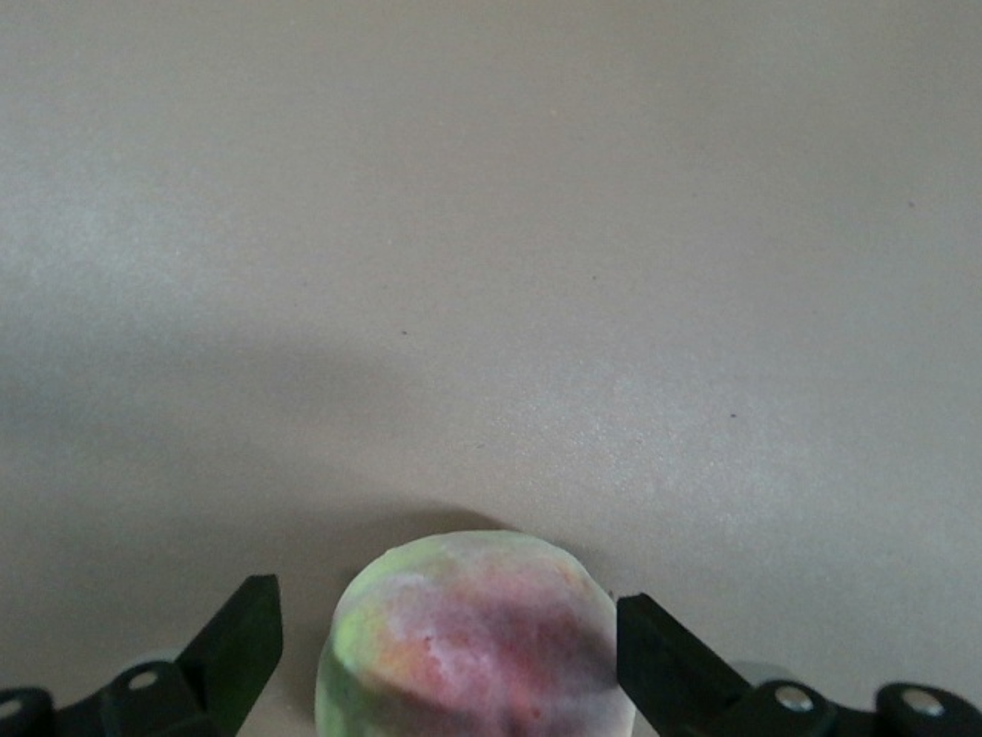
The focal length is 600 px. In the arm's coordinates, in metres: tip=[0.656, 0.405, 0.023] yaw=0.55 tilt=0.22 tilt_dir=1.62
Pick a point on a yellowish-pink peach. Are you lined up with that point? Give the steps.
Yellowish-pink peach: at (468, 636)
Going straight down, the gripper lands at: (455, 587)
Gap right in the picture ~ 0.002 m
Gap up in the picture ~ -0.005 m
Picture right, in the arm's axes = (cos(yaw), sin(yaw)) = (cos(0.55), sin(0.55)) = (0.853, 0.523)
Picture up, in the arm's axes = (-sin(yaw), cos(yaw)) = (-0.523, 0.853)
Move = gap right * picture right + gap up * picture up = 0.002 * (0.853, 0.523) + (-0.005) * (-0.523, 0.853) = (0.004, -0.003) m
New position = tip + move = (0.656, 0.405) + (0.004, -0.003) = (0.660, 0.402) m
Distance to move = sqrt(0.004**2 + (-0.003)**2) = 0.005 m
Lined up (within 0.02 m)? 0.005 < 0.02, so yes
